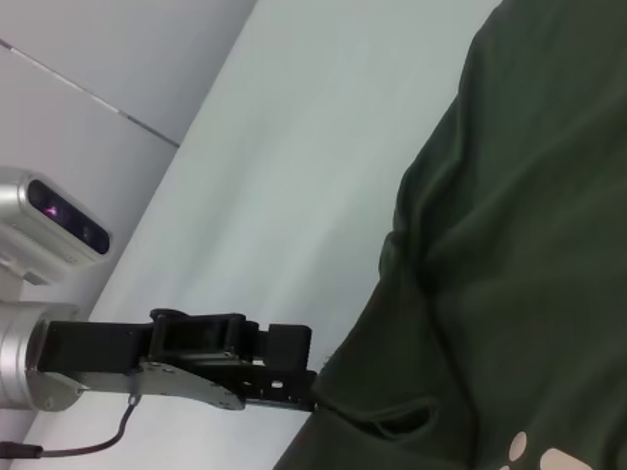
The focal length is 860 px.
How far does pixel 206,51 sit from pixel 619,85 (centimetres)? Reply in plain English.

About 57.5 cm.

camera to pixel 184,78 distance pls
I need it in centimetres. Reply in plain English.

I'd say 90.7 cm.

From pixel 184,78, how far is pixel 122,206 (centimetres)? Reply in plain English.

Just about 14.8 cm.

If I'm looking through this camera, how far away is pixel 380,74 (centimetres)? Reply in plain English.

About 60.8 cm.

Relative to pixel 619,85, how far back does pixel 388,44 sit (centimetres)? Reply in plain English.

Looks like 20.5 cm.

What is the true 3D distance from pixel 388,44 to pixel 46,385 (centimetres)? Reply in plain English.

Close to 33.2 cm.

